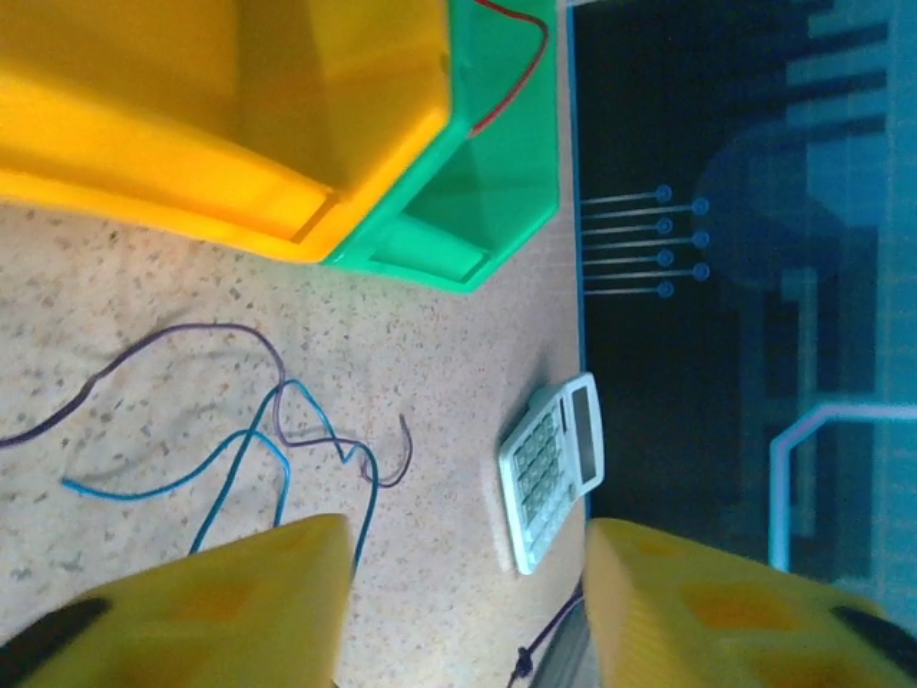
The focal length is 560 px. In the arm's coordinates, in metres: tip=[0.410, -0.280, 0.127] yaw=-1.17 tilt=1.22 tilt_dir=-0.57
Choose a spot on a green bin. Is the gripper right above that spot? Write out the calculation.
Green bin: at (476, 197)
Spot straight below the gripper: (57, 492)
Error right in the picture ≈ 0.168 m
Error up in the picture ≈ 0.125 m
Picture right, in the arm's axes = (cos(yaw), sin(yaw)) = (cos(-1.17), sin(-1.17)) = (0.390, -0.921)
Picture up, in the arm's axes = (-sin(yaw), cos(yaw)) = (0.921, 0.390)
Move = error right · picture right + error up · picture up = 0.168 · (0.390, -0.921) + 0.125 · (0.921, 0.390) = (0.181, -0.106) m
New position = tip + move = (0.410, -0.280) + (0.181, -0.106) = (0.591, -0.386) m
Length of the move = √(0.181² + (-0.106)²) = 0.210 m
Lined up (within 0.02 m)? 0.210 ≥ 0.02, so no
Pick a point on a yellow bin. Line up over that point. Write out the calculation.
Yellow bin: at (250, 125)
Spot straight below the gripper: (57, 492)
Error right in the picture ≈ 0.047 m
Error up in the picture ≈ 0.116 m
Picture right, in the arm's axes = (cos(yaw), sin(yaw)) = (cos(-1.17), sin(-1.17)) = (0.390, -0.921)
Picture up, in the arm's axes = (-sin(yaw), cos(yaw)) = (0.921, 0.390)
Move = error right · picture right + error up · picture up = 0.047 · (0.390, -0.921) + 0.116 · (0.921, 0.390) = (0.125, 0.002) m
New position = tip + move = (0.410, -0.280) + (0.125, 0.002) = (0.535, -0.278) m
Length of the move = √(0.125² + 0.002²) = 0.125 m
Lined up already (within 0.02 m)? 0.125 ≥ 0.02, so no
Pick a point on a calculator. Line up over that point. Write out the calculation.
Calculator: at (552, 455)
Spot straight below the gripper: (57, 492)
Error right in the picture ≈ 0.364 m
Error up in the picture ≈ -0.024 m (as if seen from straight overhead; perspective puts the point's pixel above the landing spot)
Picture right, in the arm's axes = (cos(yaw), sin(yaw)) = (cos(-1.17), sin(-1.17)) = (0.390, -0.921)
Picture up, in the arm's axes = (-sin(yaw), cos(yaw)) = (0.921, 0.390)
Move = error right · picture right + error up · picture up = 0.364 · (0.390, -0.921) + (-0.024) · (0.921, 0.390) = (0.120, -0.345) m
New position = tip + move = (0.410, -0.280) + (0.120, -0.345) = (0.530, -0.625) m
Length of the move = √(0.120² + (-0.345)²) = 0.365 m
Lined up already (within 0.02 m)? 0.365 ≥ 0.02, so no
